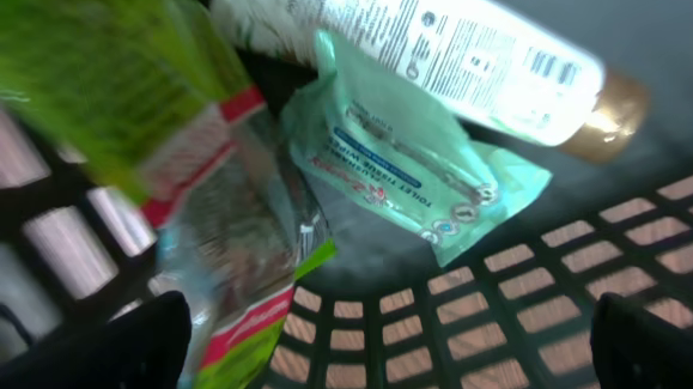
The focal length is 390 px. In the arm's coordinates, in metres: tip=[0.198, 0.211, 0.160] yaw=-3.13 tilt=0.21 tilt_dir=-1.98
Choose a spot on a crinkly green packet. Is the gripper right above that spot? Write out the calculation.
Crinkly green packet: pixel (378, 139)
Where the gripper would land: (365, 187)
Gap right in the image ≈ 0.006 m
Gap up in the image ≈ 0.026 m
Image right, in the arm's axes = (cos(yaw), sin(yaw)) = (cos(-3.13), sin(-3.13)) = (-1.000, -0.012)
Image up, in the arm's axes = (-sin(yaw), cos(yaw)) = (0.012, -1.000)
Move = gap right × image right + gap up × image up = 0.006 × (-1.000, -0.012) + 0.026 × (0.012, -1.000) = (-0.006, -0.026) m
Target = tip + move = (0.198, 0.211) + (-0.006, -0.026) = (0.192, 0.185) m
Length of the move = √((-0.006)² + (-0.026)²) = 0.027 m
Lined up (within 0.02 m)? 0.027 ≥ 0.02, so no
